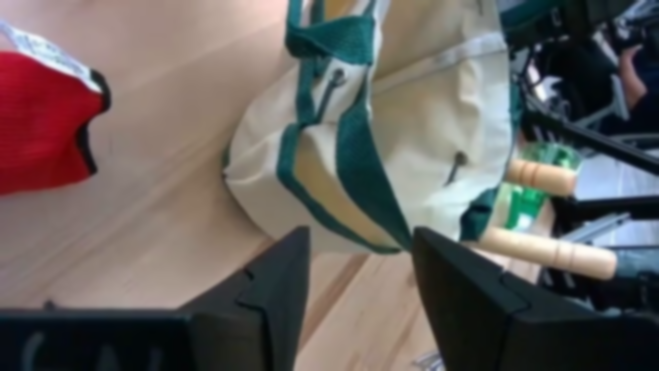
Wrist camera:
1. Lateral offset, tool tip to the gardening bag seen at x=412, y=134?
right 5.4cm
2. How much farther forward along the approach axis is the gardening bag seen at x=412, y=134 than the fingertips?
about 17.0cm
